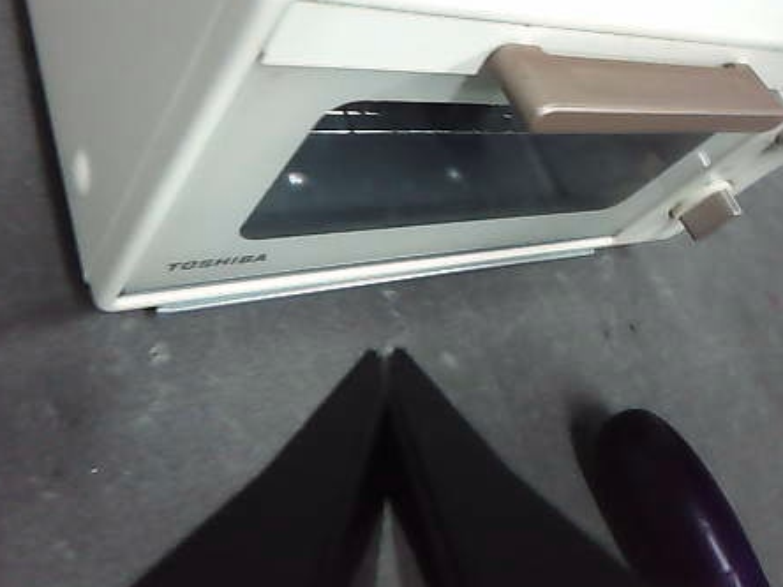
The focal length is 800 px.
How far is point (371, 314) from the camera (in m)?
0.404
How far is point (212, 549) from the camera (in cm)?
7.3
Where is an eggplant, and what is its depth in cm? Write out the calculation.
Position in the image: (678, 505)
Edge pixels: (620, 545), (722, 490)
Apparent size = √((722 - 620)² + (545 - 490)²) = 116 px
True size ≈ 5.5 cm
Depth = focal length · true size / apparent size = 800 · 5.5 / 116 = 37.9 cm
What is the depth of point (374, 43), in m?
0.216
